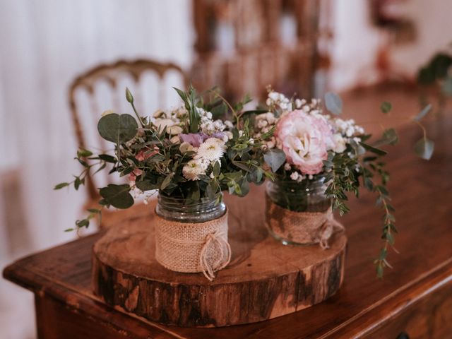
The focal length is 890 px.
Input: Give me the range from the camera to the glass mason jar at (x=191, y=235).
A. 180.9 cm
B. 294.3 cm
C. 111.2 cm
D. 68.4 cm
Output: C
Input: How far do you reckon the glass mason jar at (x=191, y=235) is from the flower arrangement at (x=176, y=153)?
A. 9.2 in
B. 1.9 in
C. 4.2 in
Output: C
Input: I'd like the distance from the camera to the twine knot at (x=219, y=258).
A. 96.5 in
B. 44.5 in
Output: B
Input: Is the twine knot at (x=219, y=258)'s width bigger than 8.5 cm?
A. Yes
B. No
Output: B
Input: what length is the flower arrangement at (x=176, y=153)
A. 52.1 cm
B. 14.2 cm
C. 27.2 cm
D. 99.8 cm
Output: C
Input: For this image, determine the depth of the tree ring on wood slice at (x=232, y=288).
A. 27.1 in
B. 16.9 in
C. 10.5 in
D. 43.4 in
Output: D
